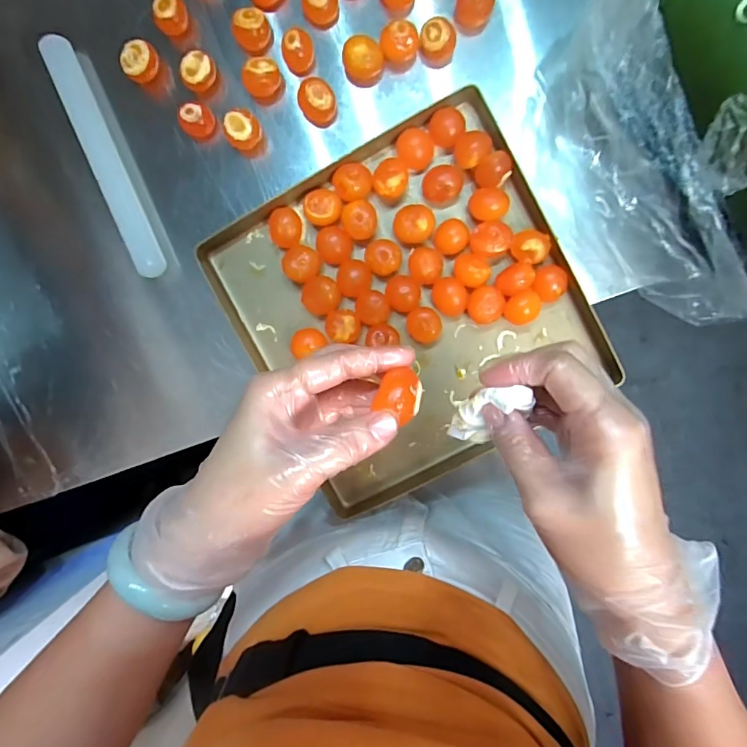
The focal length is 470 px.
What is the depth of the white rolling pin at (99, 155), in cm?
42.6
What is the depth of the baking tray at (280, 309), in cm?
41.7
